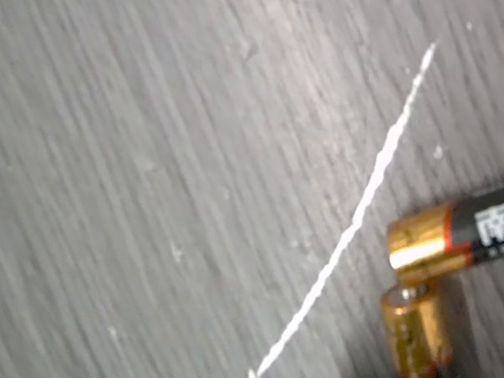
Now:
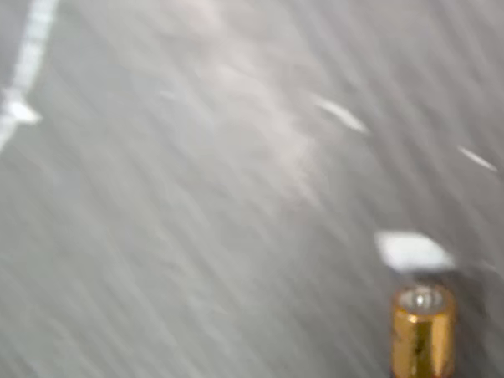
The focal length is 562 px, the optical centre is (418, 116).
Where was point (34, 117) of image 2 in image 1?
out of view
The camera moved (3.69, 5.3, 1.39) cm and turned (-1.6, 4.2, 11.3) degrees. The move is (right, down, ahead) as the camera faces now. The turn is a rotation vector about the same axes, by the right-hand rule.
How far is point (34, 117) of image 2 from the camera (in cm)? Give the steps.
Same point in image 1: out of view, so can't triangulate
Depth ≈ 9.3 cm
